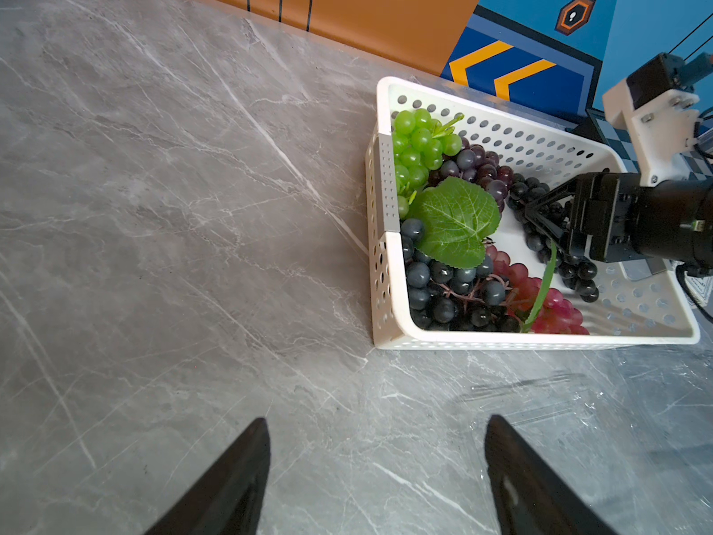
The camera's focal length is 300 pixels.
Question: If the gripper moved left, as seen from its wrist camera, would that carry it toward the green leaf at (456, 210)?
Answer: no

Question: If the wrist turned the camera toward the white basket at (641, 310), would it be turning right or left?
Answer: right

